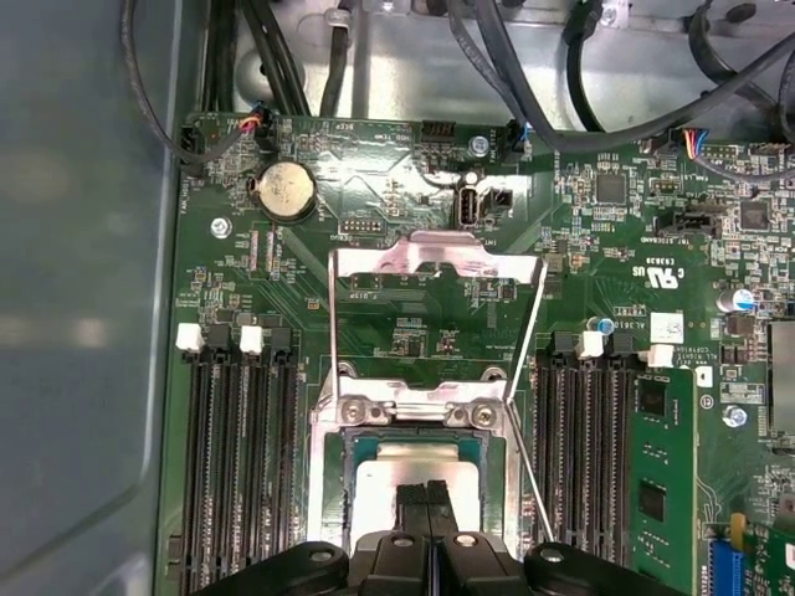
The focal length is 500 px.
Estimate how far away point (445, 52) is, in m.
0.204
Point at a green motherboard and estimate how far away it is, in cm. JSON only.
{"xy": [655, 440], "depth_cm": 16.5}
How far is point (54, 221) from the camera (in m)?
0.114
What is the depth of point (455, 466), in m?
0.170
